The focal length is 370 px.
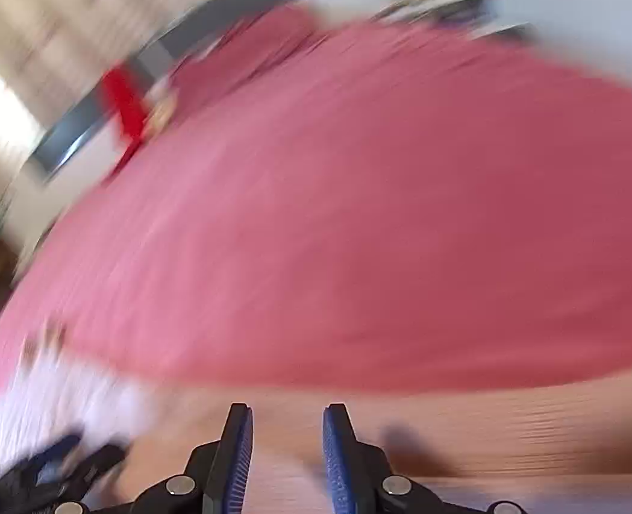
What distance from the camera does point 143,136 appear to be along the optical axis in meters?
1.48

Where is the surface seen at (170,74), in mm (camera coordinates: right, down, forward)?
(-626, -850, 1453)

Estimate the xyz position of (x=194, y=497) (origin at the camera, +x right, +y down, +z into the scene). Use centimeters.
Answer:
(-2.6, 5.3, 6.7)

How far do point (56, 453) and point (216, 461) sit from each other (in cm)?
17.5

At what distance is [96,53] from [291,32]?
99.9 cm

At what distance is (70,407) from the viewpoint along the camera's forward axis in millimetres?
220

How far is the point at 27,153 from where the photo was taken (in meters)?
1.62

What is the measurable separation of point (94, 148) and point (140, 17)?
0.74 m

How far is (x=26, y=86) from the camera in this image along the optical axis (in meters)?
1.42

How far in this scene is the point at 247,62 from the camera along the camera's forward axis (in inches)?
50.98

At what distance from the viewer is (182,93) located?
4.618 feet

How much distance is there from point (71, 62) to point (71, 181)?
0.69m

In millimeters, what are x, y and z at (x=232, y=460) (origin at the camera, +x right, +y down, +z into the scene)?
(-21, 51, 83)

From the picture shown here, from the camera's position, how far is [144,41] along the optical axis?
1.44m

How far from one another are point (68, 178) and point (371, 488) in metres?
2.25

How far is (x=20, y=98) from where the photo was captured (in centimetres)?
144.5

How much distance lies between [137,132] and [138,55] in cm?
42.0

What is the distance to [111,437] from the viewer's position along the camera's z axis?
17.2cm
